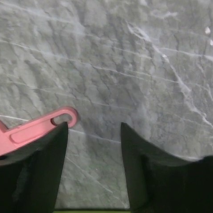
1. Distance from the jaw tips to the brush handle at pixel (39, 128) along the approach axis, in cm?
1.5
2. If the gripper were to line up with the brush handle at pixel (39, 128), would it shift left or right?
left
